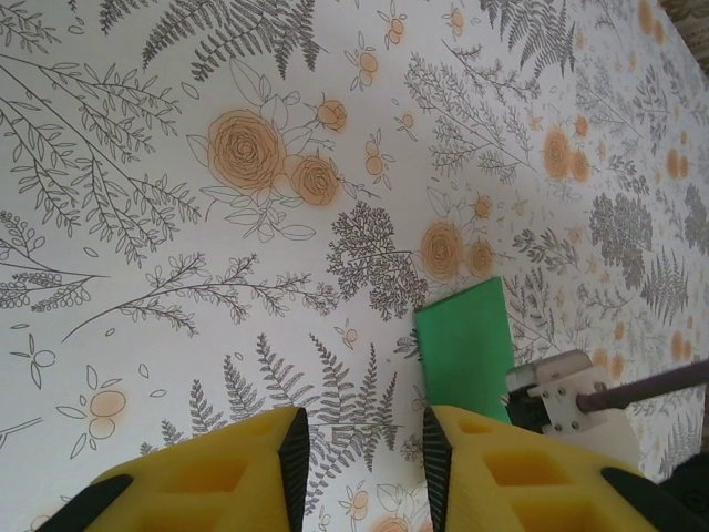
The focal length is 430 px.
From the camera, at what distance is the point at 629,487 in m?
0.059

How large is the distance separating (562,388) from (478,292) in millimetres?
121

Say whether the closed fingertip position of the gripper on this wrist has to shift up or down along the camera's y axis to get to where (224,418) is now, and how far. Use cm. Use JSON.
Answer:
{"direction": "down", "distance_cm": 3.9}

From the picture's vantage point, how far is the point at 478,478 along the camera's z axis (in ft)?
0.205

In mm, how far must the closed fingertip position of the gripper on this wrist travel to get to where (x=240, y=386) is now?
136

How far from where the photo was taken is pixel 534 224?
36.4 cm

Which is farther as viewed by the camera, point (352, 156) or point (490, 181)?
point (490, 181)

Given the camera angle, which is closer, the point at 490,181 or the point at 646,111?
the point at 490,181

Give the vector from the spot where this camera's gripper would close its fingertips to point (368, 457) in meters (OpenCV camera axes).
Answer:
(0.004, 0.081, 0.167)

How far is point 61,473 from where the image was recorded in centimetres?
16.9

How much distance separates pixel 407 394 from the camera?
279 millimetres

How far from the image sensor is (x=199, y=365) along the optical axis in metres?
0.201

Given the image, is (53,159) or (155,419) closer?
(53,159)

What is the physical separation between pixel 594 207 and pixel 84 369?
1.442ft

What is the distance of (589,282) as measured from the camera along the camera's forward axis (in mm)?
423

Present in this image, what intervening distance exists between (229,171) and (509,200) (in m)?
0.225

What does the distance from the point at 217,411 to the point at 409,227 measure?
15.6 centimetres

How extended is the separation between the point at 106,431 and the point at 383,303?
157mm

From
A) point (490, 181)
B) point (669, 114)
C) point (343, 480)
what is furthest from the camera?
point (669, 114)

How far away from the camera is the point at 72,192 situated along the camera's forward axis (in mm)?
171

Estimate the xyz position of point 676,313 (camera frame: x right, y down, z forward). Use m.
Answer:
(0.419, 0.061, 0.563)

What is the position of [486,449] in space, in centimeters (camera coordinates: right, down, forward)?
(2.1, 3.0, 7.0)

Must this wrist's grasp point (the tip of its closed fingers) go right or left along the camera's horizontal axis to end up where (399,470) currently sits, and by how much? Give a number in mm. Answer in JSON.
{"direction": "right", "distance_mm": 24}

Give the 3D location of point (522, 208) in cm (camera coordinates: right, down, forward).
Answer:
(13.5, -4.7, 35.3)

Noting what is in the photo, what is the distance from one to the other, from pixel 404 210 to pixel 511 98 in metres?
0.151

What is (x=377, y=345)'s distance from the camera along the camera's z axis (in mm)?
264

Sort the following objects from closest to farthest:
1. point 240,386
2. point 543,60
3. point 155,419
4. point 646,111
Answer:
point 155,419, point 240,386, point 543,60, point 646,111
